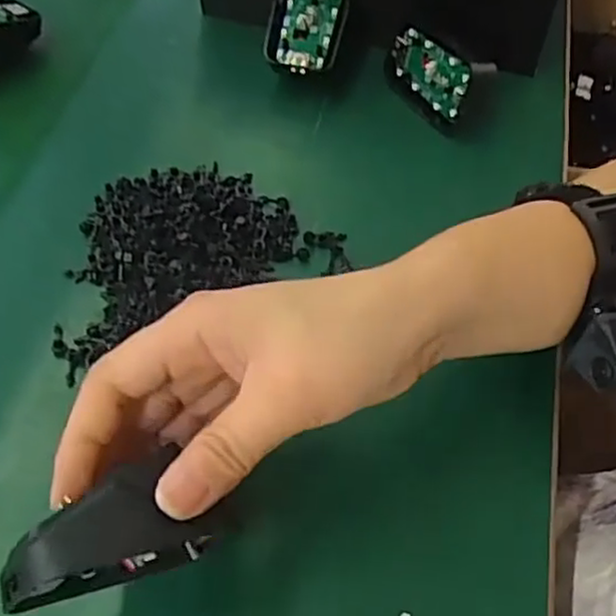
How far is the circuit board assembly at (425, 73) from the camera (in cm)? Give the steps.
Opposite edges: (389, 51), (465, 104)
True size ≈ 5.9 cm
Apparent size = sqrt((465 - 389)^2 + (104 - 51)^2) = 93 px
Focal length ≈ 680 px
Distance from the camera = focal length * true size / apparent size = 680 * 5.9 / 93 = 43.1 cm
